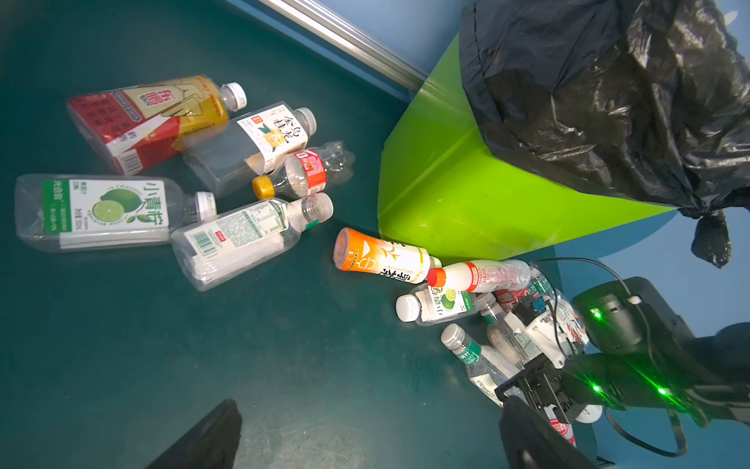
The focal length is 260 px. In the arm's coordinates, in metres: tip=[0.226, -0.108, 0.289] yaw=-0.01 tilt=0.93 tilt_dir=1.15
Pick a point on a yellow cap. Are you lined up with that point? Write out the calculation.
Yellow cap: at (261, 183)
Where the gripper would land if lowered vertically: (259, 376)
Error right in the image ≈ -0.032 m
Error up in the image ≈ 0.218 m
Image right, in the arm's axes = (cos(yaw), sin(yaw)) = (cos(-0.01), sin(-0.01)) = (1.000, -0.010)
Image up, in the arm's axes = (-sin(yaw), cos(yaw)) = (0.010, 1.000)
Move = error right · image right + error up · image up = -0.032 · (1.000, -0.010) + 0.218 · (0.010, 1.000) = (-0.030, 0.218) m
Goal = tip + move = (0.226, -0.108) + (-0.030, 0.218) = (0.196, 0.110) m
Distance to move = √((-0.030)² + 0.218²) = 0.220 m
Lined up (within 0.02 m)? 0.220 ≥ 0.02, so no
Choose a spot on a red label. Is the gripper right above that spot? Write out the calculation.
Red label: at (311, 162)
Where the gripper would land if lowered vertically: (259, 376)
Error right in the image ≈ 0.024 m
Error up in the image ≈ 0.257 m
Image right, in the arm's axes = (cos(yaw), sin(yaw)) = (cos(-0.01), sin(-0.01)) = (1.000, -0.010)
Image up, in the arm's axes = (-sin(yaw), cos(yaw)) = (0.010, 1.000)
Move = error right · image right + error up · image up = 0.024 · (1.000, -0.010) + 0.257 · (0.010, 1.000) = (0.027, 0.257) m
Goal = tip + move = (0.226, -0.108) + (0.027, 0.257) = (0.253, 0.149) m
Distance to move = √(0.027² + 0.257²) = 0.258 m
Lined up (within 0.02 m)? 0.258 ≥ 0.02, so no
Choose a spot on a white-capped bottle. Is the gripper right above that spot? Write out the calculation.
White-capped bottle: at (76, 212)
Where the gripper would land if lowered vertically: (259, 376)
Error right in the image ≈ -0.187 m
Error up in the image ≈ 0.141 m
Image right, in the arm's axes = (cos(yaw), sin(yaw)) = (cos(-0.01), sin(-0.01)) = (1.000, -0.010)
Image up, in the arm's axes = (-sin(yaw), cos(yaw)) = (0.010, 1.000)
Move = error right · image right + error up · image up = -0.187 · (1.000, -0.010) + 0.141 · (0.010, 1.000) = (-0.186, 0.143) m
Goal = tip + move = (0.226, -0.108) + (-0.186, 0.143) = (0.040, 0.035) m
Distance to move = √((-0.186)² + 0.143²) = 0.235 m
Lined up (within 0.02 m)? 0.235 ≥ 0.02, so no
